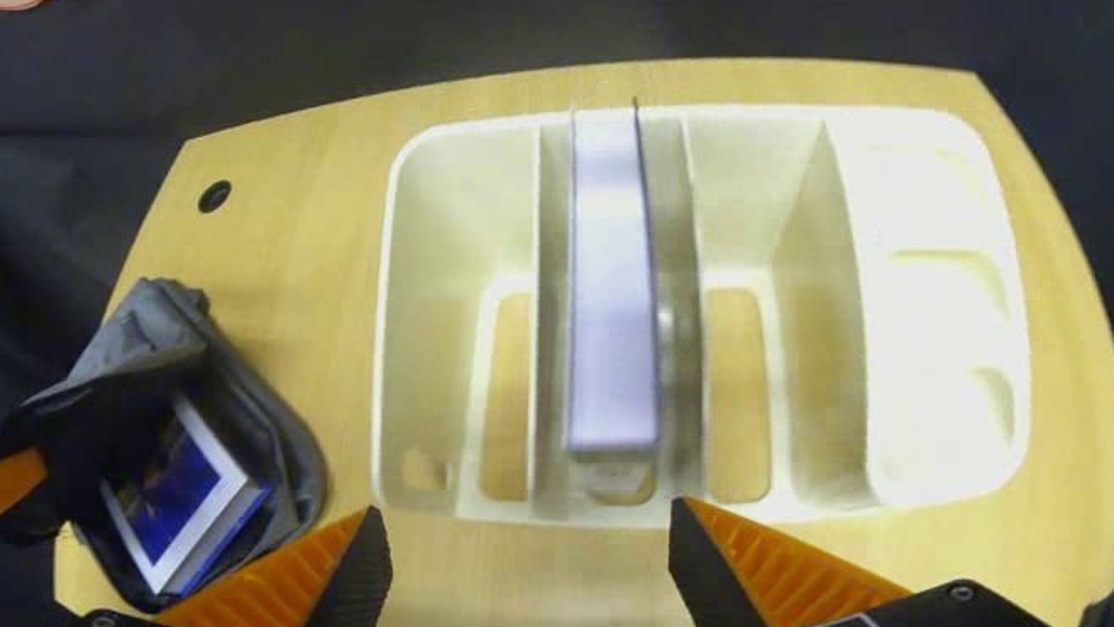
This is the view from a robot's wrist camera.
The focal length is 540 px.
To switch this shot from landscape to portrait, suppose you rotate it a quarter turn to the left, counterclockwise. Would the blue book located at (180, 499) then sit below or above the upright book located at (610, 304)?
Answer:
Below.
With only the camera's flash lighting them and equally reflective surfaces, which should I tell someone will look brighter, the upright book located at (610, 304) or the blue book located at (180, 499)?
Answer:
The upright book.
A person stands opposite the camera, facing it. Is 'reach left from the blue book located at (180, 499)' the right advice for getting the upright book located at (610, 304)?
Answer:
Yes.
